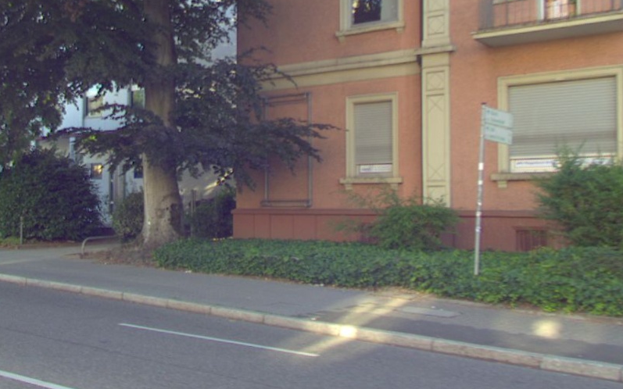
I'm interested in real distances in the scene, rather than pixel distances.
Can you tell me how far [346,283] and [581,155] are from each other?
19.8ft

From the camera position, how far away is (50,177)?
25.3m

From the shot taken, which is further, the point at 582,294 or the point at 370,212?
the point at 370,212

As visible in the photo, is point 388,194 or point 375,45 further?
point 375,45

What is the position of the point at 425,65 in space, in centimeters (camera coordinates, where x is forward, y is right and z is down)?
(1867, 248, -286)

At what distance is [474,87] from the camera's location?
1826 centimetres

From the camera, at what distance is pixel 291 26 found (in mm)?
21253

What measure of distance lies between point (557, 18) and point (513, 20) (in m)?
1.63

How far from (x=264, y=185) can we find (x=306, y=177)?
1322 mm

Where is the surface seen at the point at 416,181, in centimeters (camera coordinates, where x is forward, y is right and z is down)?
(1957, 238, -31)

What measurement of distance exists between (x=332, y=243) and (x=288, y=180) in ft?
9.02

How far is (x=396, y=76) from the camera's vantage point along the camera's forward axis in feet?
64.8

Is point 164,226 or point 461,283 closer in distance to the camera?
point 461,283

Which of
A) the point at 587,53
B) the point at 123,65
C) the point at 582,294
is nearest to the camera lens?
the point at 582,294

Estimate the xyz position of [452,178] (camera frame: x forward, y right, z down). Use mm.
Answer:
(18431, 3010, -361)

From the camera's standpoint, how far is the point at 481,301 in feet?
41.3

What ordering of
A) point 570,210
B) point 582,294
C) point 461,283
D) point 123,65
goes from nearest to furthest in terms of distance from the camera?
point 582,294 → point 461,283 → point 570,210 → point 123,65

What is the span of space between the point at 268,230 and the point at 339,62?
4.71 metres

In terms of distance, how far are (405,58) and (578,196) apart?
6.72 m

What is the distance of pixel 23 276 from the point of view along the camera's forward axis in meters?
16.0

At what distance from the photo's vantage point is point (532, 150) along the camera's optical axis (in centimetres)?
1784

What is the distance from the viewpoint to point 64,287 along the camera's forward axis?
1421cm

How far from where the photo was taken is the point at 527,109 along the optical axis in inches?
705
